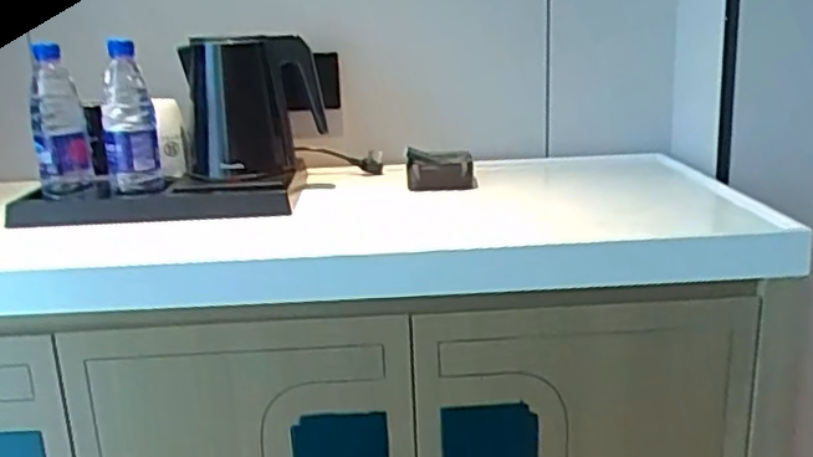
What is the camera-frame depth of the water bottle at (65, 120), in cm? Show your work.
Edges: (44, 41), (68, 194)
Real size across the line of sight ≈ 19.1 cm
Size in the image = √((68 - 44)² + (194 - 41)²) = 155 px
Focal length ≈ 760 px
Distance from the camera = focal length · real size / size in the image = 760 · 19.1 / 155 = 93.7 cm
